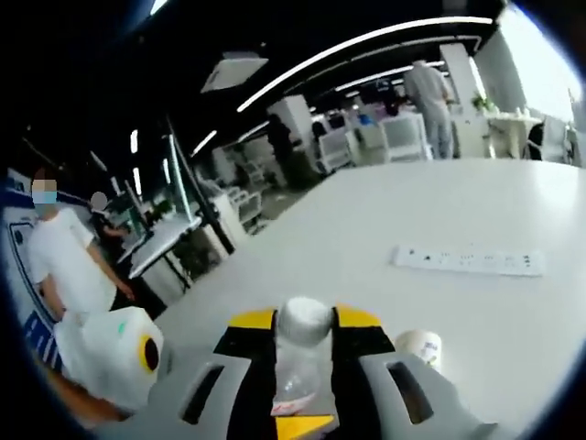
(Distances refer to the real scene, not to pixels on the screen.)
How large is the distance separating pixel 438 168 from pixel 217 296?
0.790m

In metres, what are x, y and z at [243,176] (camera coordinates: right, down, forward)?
(-1.530, -1.201, 4.711)

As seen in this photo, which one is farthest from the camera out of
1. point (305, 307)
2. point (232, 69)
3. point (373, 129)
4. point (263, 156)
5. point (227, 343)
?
point (263, 156)

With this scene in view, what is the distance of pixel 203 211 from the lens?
1.970ft

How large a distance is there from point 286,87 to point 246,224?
13.432 feet

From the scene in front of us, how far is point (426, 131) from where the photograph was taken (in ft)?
5.973

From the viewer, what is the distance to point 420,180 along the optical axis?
525 millimetres

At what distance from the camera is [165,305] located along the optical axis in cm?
129.5

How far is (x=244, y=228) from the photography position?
2196 mm

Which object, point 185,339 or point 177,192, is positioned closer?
point 185,339

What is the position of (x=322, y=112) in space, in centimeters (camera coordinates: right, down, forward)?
(37.5, -209.8, 323.1)

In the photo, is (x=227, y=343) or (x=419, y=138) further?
(x=419, y=138)

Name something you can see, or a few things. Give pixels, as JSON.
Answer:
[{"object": "white shirt", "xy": [64, 257]}]

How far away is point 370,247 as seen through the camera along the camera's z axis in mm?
358

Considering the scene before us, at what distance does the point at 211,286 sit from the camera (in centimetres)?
43.4

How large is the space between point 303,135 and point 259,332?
15.583 ft

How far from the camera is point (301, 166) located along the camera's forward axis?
10.842 ft

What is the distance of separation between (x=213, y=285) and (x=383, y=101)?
3.198 m
